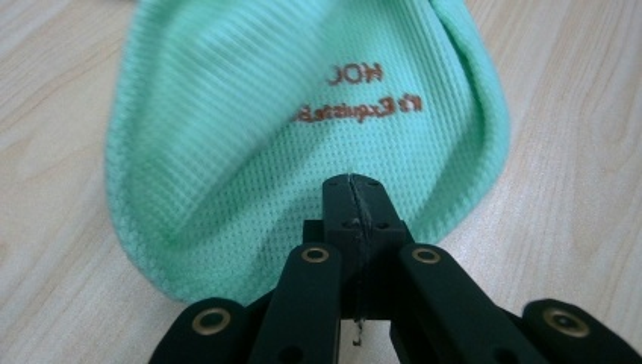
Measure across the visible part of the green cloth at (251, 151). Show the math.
Real span ≈ 13.4 cm
Edge pixels: (106, 151), (506, 151)
Span in the image = 506 − 106 = 400 px
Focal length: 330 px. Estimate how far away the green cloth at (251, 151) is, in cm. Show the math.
Distance = focal length × real span ÷ span in the image = 330 × 13.4 ÷ 400 = 11.1 cm
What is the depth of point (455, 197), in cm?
10.0
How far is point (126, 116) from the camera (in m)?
0.092
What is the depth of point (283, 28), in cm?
10.9
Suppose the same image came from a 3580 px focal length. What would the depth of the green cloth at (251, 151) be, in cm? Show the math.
Distance = focal length × real span ÷ span in the image = 3580 × 13.4 ÷ 400 = 119.9 cm
